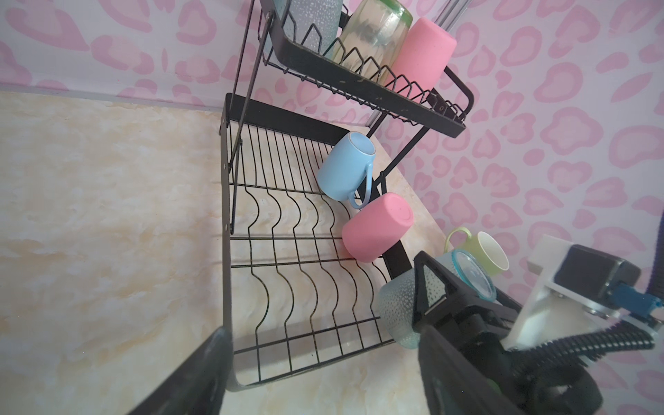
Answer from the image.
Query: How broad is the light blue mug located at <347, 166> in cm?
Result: 8.7 centimetres
